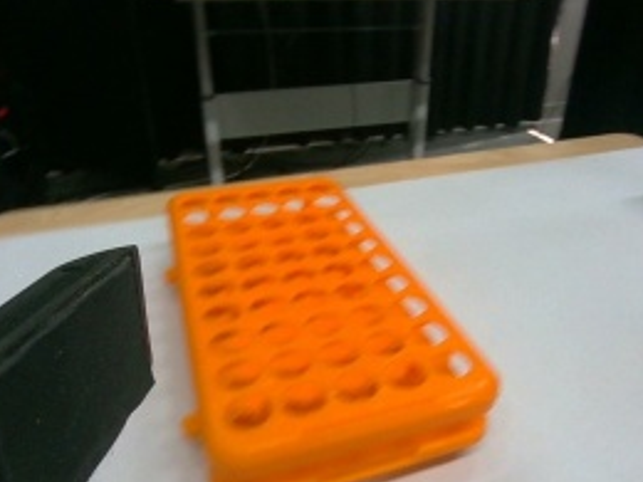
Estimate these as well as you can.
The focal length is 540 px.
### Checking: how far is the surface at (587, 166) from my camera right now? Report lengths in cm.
57.4 cm

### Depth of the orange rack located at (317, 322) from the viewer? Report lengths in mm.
268 mm

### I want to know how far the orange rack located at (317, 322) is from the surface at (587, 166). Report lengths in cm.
44.3 cm

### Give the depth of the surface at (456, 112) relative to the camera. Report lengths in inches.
98.9 in

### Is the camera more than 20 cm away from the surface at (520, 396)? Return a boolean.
true

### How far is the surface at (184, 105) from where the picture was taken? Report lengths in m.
2.161 m

